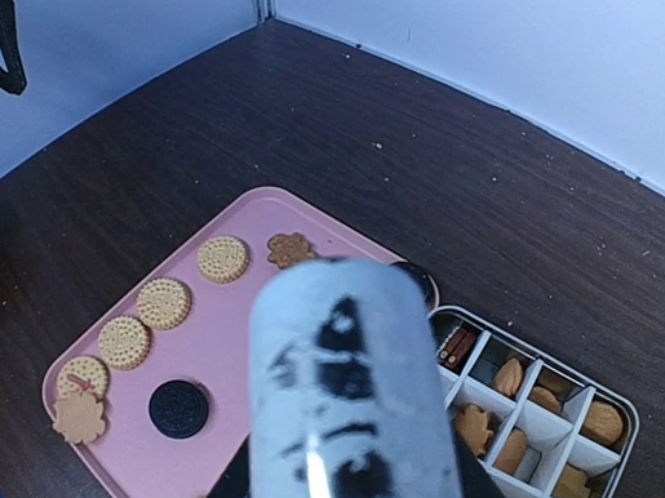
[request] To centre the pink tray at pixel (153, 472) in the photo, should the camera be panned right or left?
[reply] left
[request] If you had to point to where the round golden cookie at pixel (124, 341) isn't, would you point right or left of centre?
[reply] right
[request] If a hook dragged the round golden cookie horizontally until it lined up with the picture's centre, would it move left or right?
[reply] right
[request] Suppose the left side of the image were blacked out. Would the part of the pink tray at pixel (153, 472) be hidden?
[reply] yes
